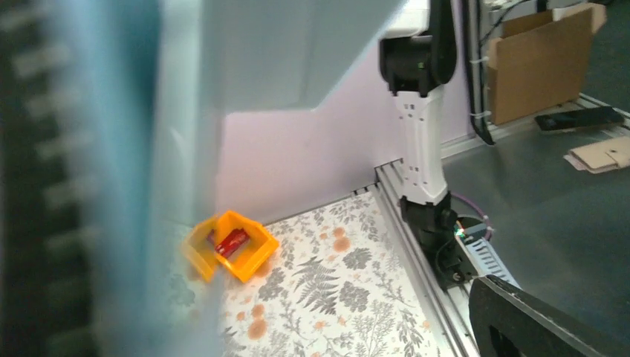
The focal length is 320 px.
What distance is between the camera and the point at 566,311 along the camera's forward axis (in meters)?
0.484

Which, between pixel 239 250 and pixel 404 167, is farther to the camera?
pixel 239 250

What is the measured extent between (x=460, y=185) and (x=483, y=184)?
0.049 m

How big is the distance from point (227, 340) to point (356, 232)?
356 mm

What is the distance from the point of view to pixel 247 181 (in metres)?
0.884

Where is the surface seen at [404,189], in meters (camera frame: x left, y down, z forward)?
(-0.152, 0.020, 0.553)

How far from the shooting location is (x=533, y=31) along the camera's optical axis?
2.430ft

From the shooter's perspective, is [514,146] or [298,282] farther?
[514,146]

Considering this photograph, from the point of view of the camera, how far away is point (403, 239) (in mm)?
695

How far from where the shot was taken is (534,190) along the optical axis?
2.207ft

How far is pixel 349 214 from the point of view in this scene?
808mm

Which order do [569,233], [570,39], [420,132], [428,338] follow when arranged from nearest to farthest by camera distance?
1. [420,132]
2. [428,338]
3. [569,233]
4. [570,39]

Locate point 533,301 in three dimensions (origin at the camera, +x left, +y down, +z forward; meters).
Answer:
(-0.050, 0.028, 0.073)

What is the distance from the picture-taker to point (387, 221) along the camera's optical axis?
750 mm

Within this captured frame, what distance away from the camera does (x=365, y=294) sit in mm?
620

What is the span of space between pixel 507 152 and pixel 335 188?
17.77 inches

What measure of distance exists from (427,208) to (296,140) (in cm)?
40.9

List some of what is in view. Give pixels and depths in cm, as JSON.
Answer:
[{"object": "orange bin", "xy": [256, 262], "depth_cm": 74.4}]
